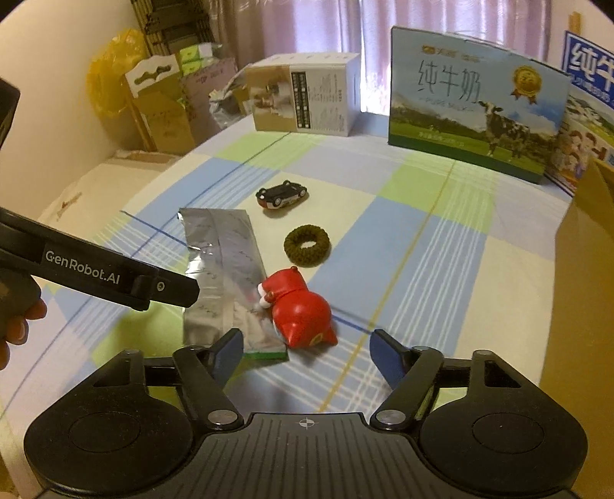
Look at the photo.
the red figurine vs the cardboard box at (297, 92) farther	the cardboard box
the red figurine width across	4 centimeters
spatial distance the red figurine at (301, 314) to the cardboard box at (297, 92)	39 centimeters
